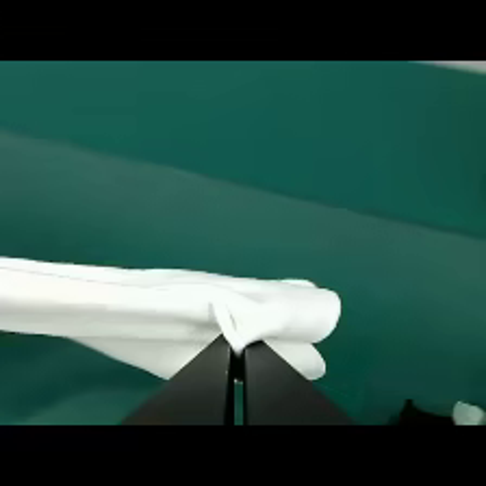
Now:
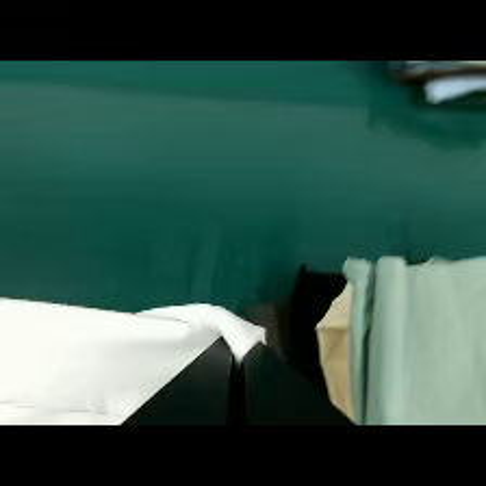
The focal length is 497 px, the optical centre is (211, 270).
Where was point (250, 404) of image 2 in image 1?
on the gripper
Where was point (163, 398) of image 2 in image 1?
on the gripper
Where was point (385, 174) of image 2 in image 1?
out of view
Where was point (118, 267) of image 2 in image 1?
hidden
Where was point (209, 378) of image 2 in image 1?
on the gripper
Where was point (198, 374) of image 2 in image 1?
on the gripper
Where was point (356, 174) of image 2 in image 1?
out of view
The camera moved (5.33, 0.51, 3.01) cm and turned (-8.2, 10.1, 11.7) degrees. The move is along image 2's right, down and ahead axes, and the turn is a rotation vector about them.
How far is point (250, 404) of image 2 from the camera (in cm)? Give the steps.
Same point in image 1: it moves with the camera, so can't triangulate
Depth by eye ≈ 11.5 cm
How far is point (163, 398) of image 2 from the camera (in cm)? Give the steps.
Same point in image 1: it moves with the camera, so can't triangulate
Depth by eye ≈ 11.5 cm
